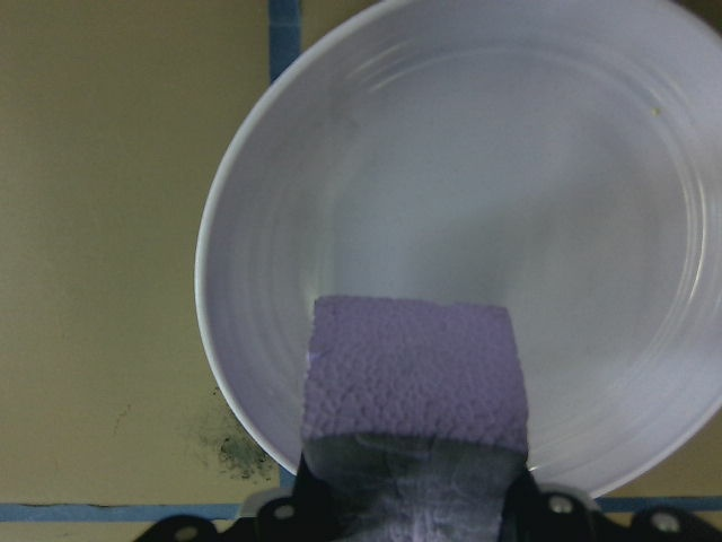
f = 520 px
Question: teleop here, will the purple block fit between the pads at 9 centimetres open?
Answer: yes

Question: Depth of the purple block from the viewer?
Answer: The camera is 12.8 centimetres from the purple block.

